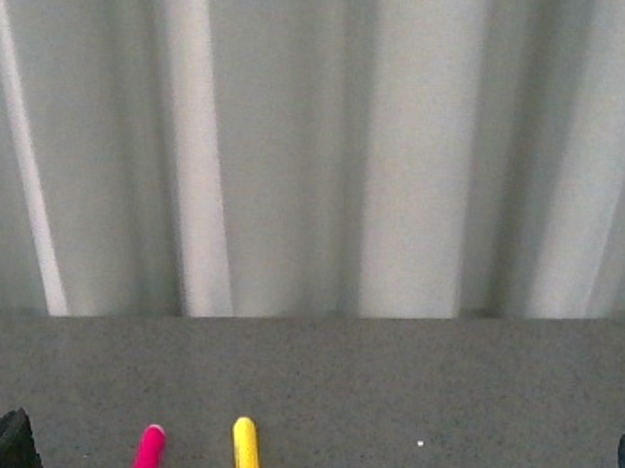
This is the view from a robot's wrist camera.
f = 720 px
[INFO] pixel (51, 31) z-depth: 21.7 inches
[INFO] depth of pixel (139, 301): 27.6 inches
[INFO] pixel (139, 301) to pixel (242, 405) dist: 8.1 inches
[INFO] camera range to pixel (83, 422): 20.6 inches
